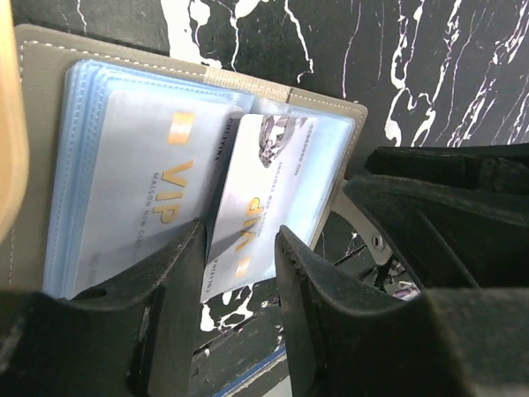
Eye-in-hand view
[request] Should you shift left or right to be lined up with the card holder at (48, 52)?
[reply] Left.
